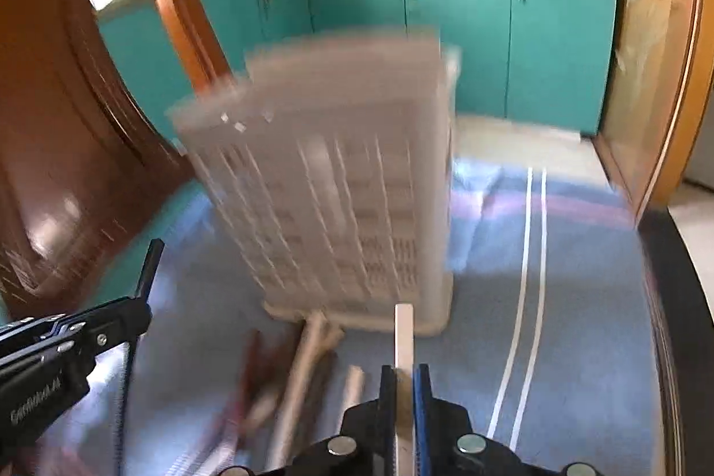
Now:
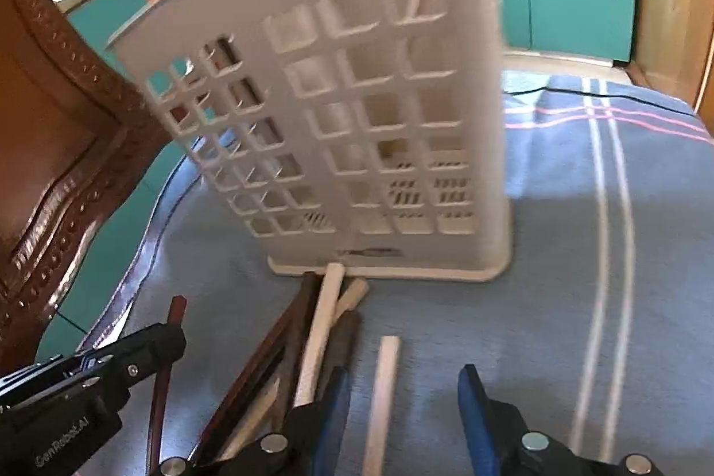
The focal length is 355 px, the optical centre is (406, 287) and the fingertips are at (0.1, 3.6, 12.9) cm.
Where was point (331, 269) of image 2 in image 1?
[314, 316]
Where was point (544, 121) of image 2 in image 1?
[489, 211]
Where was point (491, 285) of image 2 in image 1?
[432, 339]
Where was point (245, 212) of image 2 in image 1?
[256, 267]
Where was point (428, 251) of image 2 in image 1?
[387, 310]
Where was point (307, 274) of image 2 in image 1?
[296, 318]
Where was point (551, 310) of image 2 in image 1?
[475, 359]
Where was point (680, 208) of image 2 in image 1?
[588, 287]
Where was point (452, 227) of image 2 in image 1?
[406, 294]
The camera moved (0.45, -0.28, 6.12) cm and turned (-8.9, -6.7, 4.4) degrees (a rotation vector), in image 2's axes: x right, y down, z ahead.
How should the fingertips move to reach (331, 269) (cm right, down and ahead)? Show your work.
In image 1: (314, 316)
Lens distortion: small
Without the rotation = (314, 316) rotated by (8.9, 6.7, -4.4) degrees = (358, 266)
Parallax in x = 358 - 331 = 27 px
Pixels from centre = 358 - 406 = -48 px
Depth = (focal length * move right - pixels from centre * move ahead) / parallax = (355 * 0.45 - (-48) * 6.12) / 27 = (159.75 - (-293.76)) / 27 = 453.51 / 27 = 16.8 cm
Right of the camera = (x - centre x) * depth / focal length = (331 - 406) * 16.8 / 355 = -3.5 cm
Down from the camera = (y - centre y) * depth / focal length = (269 - 287) * 16.8 / 355 = -0.9 cm
From the fingertips = (right, down, depth) - fingertips = (-3.5, -0.9, 16.8) - (0.1, 3.6, 12.9) = (-3.6, -4.5, 3.9) cm
If I closed now, would that point be between the fingertips? no
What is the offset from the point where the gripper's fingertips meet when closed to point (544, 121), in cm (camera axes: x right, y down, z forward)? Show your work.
In image 1: (489, 211)
Lens distortion: too large to triangulate
Estimated depth ~ 20.4 cm
Right of the camera ~ 9.1 cm
Down from the camera ~ -11.0 cm
From the fingertips = (right, down, depth) - fingertips = (9.1, -11.0, 20.4) - (0.1, 3.6, 12.9) = (9.0, -14.6, 7.5) cm
If I closed now, would that point be between the fingertips? no
